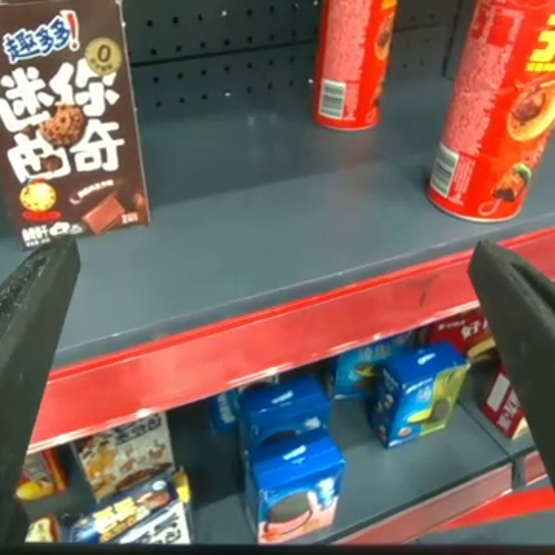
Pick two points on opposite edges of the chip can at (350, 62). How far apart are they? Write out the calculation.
Real size ≈ 6.6 cm
Edges: (318, 58), (386, 67)
Size in pixels = √((386 - 318)² + (67 - 58)²) = 69 px
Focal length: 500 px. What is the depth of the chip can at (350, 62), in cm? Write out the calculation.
Depth = focal length · real size / size in pixels = 500 · 6.6 / 69 = 47.8 cm
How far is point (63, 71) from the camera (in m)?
0.296
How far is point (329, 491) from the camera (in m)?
0.549
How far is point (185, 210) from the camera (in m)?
0.379
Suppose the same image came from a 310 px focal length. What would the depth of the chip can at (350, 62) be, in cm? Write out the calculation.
Depth = focal length · real size / size in pixels = 310 · 6.6 / 69 = 29.7 cm
